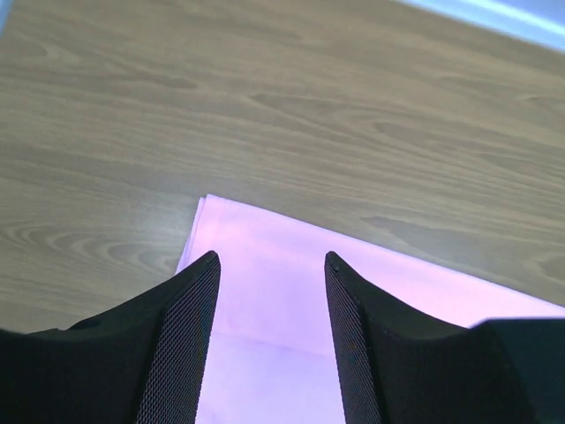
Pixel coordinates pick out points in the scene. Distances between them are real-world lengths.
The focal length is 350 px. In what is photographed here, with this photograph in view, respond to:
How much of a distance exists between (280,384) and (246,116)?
245 mm

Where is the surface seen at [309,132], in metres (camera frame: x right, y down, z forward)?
(0.023, -0.079, 0.330)

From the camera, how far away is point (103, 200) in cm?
30.2

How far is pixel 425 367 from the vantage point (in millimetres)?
48

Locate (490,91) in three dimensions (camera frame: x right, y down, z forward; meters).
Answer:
(0.215, -0.130, 0.357)

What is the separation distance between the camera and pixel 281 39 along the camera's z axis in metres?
0.34

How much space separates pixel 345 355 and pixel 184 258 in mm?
234

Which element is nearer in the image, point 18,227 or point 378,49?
point 18,227

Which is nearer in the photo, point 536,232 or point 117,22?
point 117,22

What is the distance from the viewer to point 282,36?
1.108ft

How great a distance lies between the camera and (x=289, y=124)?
32.9cm

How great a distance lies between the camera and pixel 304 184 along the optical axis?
0.33 m

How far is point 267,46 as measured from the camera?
1.099 feet

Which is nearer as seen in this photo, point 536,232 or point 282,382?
point 282,382

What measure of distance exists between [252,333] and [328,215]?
12.7cm

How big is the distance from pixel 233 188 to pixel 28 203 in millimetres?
176

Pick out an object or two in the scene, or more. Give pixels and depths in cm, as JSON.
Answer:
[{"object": "pink cloth", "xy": [269, 309], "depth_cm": 30.7}]

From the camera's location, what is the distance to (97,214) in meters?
0.30
